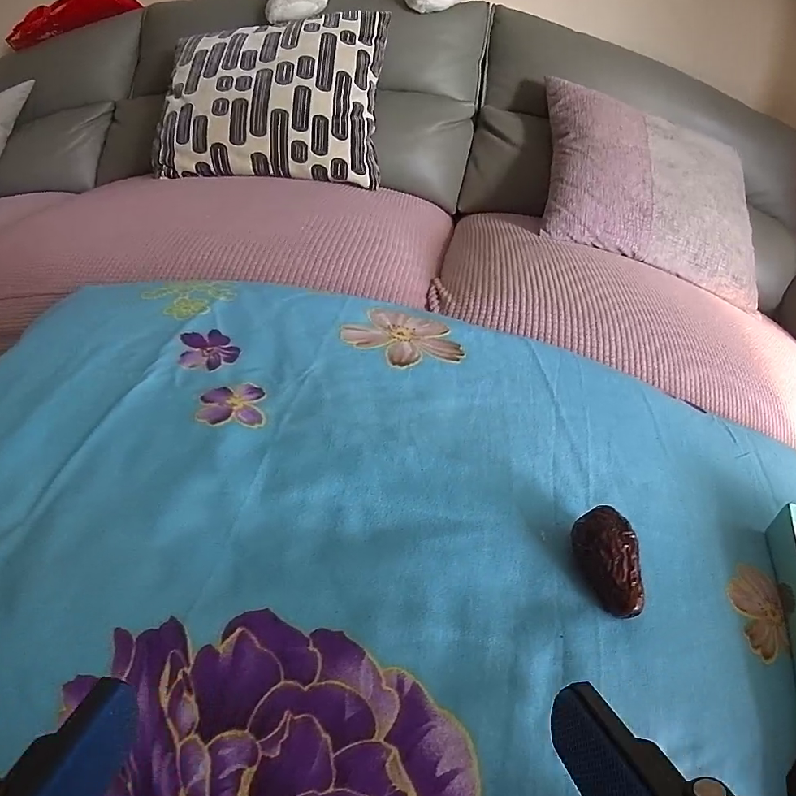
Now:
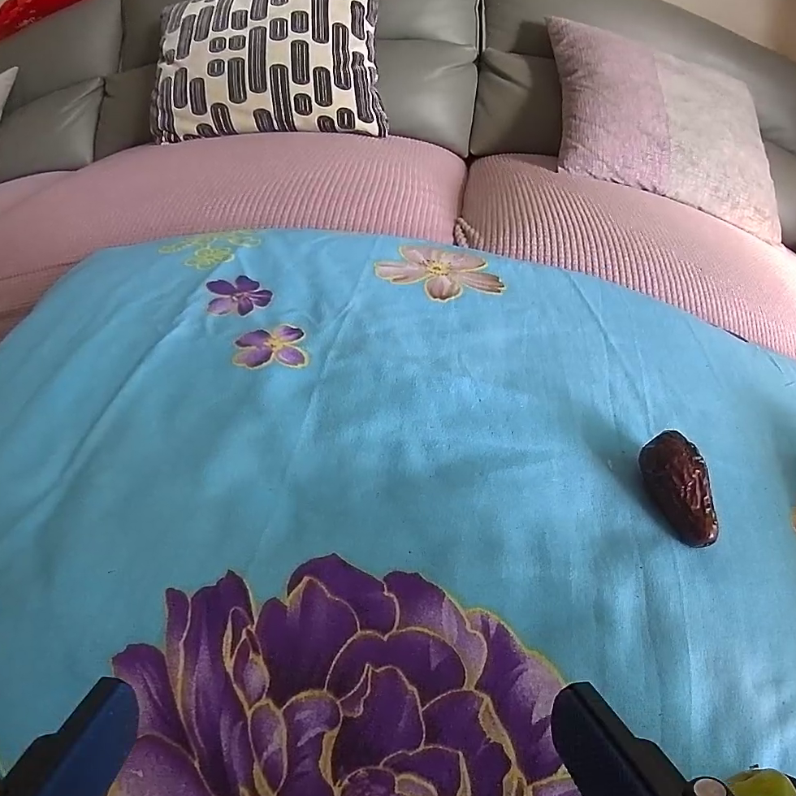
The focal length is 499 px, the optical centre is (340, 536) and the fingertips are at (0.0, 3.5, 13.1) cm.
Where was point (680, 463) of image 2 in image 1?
[608, 538]
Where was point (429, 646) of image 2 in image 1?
[345, 698]
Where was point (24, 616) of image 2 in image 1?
out of view
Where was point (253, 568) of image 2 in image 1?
[193, 615]
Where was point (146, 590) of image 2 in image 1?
[95, 627]
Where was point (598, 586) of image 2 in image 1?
[515, 653]
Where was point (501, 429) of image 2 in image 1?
[438, 498]
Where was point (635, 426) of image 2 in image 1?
[574, 499]
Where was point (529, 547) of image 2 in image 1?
[452, 612]
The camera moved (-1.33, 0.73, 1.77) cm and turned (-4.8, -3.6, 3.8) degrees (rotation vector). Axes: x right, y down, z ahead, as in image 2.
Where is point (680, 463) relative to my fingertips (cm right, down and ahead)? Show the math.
Same point in image 1: (608, 538)
Lens distortion: too large to triangulate
Depth by eye ~ 18.4 cm
Right of the camera ~ 15.2 cm
Down from the camera ~ -3.3 cm
Offset = (right, down, depth) - fingertips = (15.2, -3.3, 18.4) - (0.0, 3.5, 13.1) = (15.2, -6.8, 5.3) cm
Between the fingers? no
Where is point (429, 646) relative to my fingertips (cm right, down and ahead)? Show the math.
Same point in image 1: (345, 698)
Lens distortion: small
Corrected for the turn = (345, 698) rotated by (4.8, 3.6, -3.8) degrees = (385, 652)
Shift in x = 385 - 429 = -44 px
Pixels from centre = 385 - 340 = 45 px
Depth = (focal length * move right - pixels from centre * move ahead) / shift = (499 * (-1.33) - 45 * 1.77) / (-44) = (-663.67 - 79.65) / (-44) = -743.32 / (-44) = 16.9 cm
Right of the camera = (x - centre x) * depth / focal length = (429 - 340) * 16.9 / 499 = 3.0 cm
Down from the camera = (y - centre y) * depth / focal length = (646 - 536) * 16.9 / 499 = 3.7 cm
Offset = (right, down, depth) - fingertips = (3.0, 3.7, 16.9) - (0.0, 3.5, 13.1) = (3.0, 0.2, 3.8) cm
Between the fingers? no
